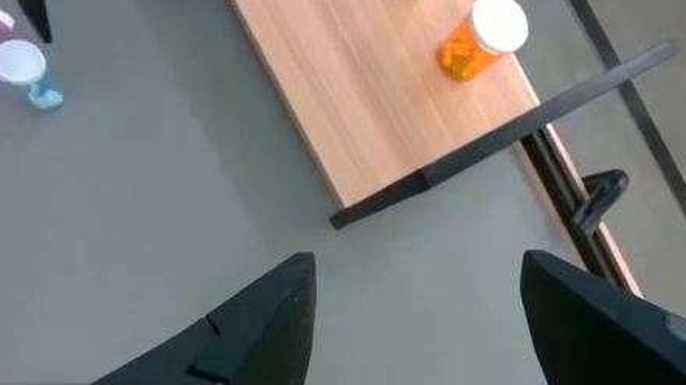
Input: Where, left or right, would the orange bottle seen at (488, 38) be in a left-right mirrored copy of the picture?
Output: Left
Input: Pushing it toward the image centre, which direction does the orange bottle seen at (488, 38) go: right or left?
Output: Left
